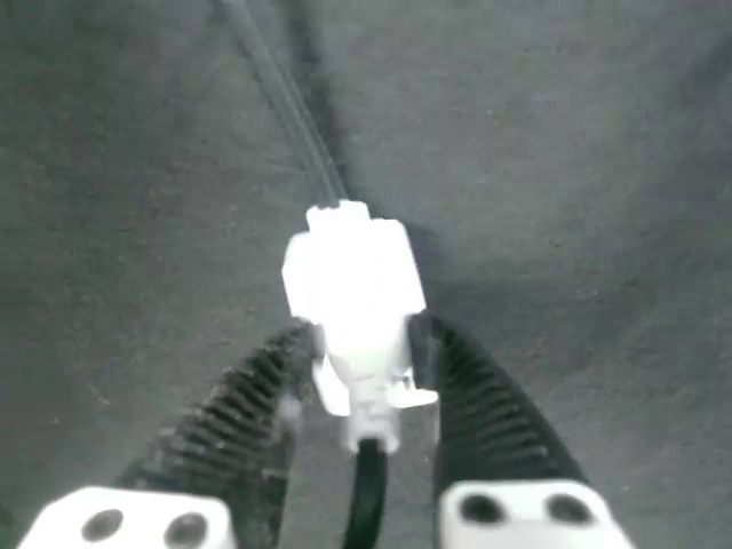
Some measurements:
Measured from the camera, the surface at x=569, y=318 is 12.7 centimetres away.
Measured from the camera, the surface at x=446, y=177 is 10.9 centimetres away.
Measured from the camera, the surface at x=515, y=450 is 8.9 centimetres away.
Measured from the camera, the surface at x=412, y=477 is 16.9 centimetres away.
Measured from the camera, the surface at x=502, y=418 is 9.6 centimetres away.
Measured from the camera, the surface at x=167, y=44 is 9.8 centimetres away.
